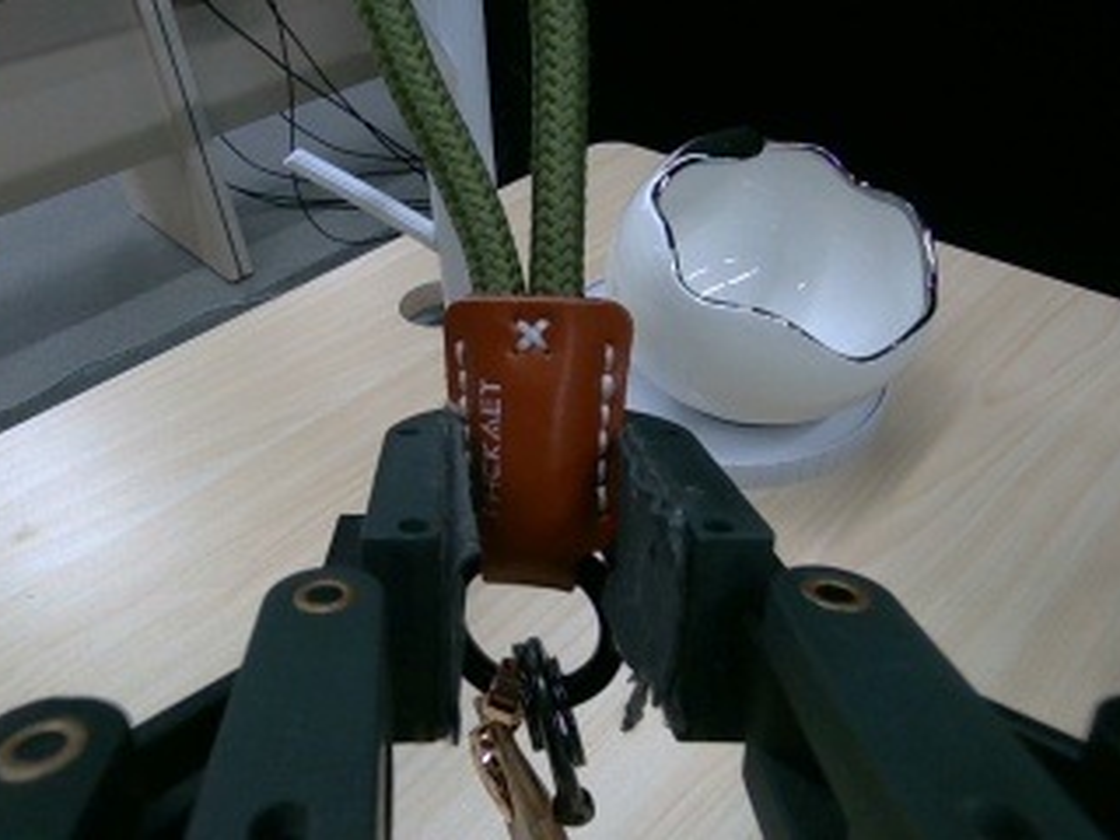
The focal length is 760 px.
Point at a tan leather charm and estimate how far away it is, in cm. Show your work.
Pixel: (537, 348)
Endpoints: (539, 299), (539, 582)
Size in pixels = 582 - 299 = 283 px
Physical size ~ 3.5 cm
Depth = focal length * physical size / size in pixels = 760 * 3.5 / 283 = 9.4 cm
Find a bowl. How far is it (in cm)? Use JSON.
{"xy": [775, 257], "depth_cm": 37.7}
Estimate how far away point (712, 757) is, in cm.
25.4
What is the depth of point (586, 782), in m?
0.251
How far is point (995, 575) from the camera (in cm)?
29.7
